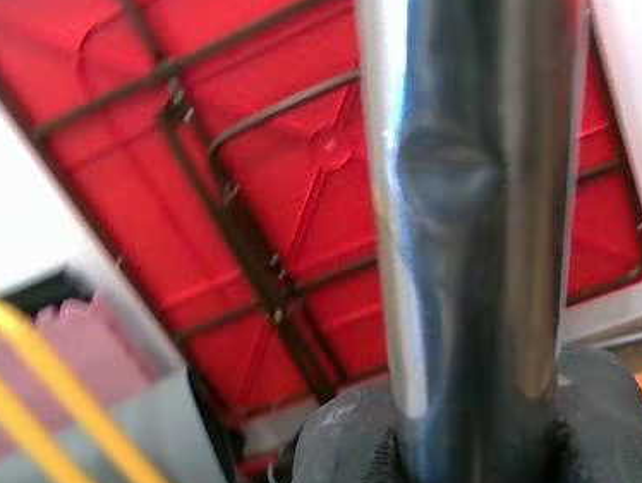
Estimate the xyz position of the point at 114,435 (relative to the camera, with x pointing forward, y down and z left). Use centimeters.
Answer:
(110.5, 30.4, 32.2)

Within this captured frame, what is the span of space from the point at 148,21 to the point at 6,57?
0.232 meters

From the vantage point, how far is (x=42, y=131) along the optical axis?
1166mm

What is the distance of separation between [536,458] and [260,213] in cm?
113.4

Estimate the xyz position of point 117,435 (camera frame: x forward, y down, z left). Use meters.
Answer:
(1.112, 0.306, 0.318)

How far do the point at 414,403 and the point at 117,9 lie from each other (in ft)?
3.649

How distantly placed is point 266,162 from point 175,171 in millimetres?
152

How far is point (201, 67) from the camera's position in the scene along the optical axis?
110.1 centimetres

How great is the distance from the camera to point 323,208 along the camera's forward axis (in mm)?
1181

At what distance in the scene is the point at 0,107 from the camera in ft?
3.750

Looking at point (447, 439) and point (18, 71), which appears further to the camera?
point (18, 71)

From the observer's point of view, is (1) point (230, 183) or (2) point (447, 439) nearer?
(2) point (447, 439)

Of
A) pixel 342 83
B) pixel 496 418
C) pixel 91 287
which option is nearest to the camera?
pixel 496 418

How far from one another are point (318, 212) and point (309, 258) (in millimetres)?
88

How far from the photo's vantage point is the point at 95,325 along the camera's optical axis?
1314 mm

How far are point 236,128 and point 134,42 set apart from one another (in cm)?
19.4

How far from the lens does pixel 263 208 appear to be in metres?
1.190

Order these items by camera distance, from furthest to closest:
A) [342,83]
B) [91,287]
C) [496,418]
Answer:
[91,287], [342,83], [496,418]

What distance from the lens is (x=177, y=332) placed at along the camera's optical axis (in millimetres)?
1307

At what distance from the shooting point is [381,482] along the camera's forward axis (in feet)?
0.223

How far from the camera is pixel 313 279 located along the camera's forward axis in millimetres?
1237

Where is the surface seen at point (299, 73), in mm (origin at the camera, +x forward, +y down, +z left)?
(1090, -254, 31)
